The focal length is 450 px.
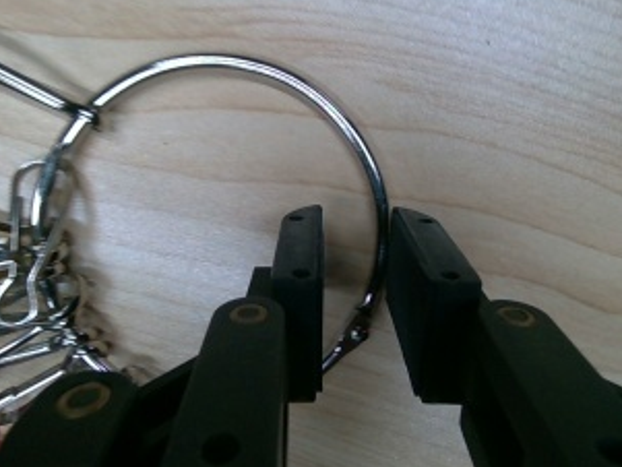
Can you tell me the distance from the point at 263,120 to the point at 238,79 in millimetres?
11

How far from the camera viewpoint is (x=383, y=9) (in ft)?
0.33

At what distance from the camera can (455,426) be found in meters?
0.12

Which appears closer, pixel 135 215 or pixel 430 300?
pixel 430 300

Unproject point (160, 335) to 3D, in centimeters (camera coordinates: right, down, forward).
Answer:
(-4.0, 2.7, 11.9)

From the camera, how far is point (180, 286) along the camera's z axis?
4.58 inches

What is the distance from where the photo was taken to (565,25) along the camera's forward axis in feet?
0.33

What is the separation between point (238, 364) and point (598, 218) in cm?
9.6

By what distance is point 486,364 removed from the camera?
0.07 meters

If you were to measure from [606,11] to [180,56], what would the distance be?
97 millimetres

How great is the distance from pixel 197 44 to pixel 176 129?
2.0 centimetres

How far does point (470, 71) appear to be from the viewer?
0.10 m

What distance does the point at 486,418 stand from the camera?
0.07 metres

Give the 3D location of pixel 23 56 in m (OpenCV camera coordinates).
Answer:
(-0.068, -0.042, 0.106)

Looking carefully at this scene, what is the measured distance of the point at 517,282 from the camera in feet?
0.37

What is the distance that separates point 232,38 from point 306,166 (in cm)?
3.4

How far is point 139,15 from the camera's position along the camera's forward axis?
10.3 centimetres

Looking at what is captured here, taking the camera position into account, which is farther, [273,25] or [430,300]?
[273,25]

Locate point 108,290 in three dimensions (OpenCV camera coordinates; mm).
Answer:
(-52, 15, 117)

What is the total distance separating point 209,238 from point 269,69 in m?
0.04

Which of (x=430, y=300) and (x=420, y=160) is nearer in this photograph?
(x=430, y=300)
